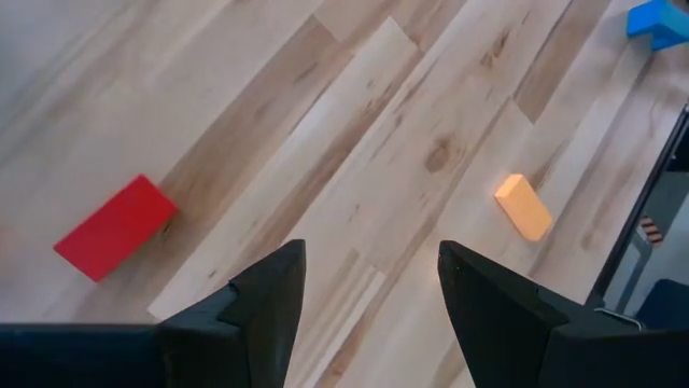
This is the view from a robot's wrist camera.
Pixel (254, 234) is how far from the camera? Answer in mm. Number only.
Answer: 243
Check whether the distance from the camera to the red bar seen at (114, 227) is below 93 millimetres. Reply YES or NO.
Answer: NO
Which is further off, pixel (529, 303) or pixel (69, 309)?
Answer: pixel (69, 309)
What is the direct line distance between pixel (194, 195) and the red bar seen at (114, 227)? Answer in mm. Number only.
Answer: 48
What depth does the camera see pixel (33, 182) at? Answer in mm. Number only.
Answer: 195
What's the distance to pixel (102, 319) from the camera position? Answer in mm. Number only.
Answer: 209
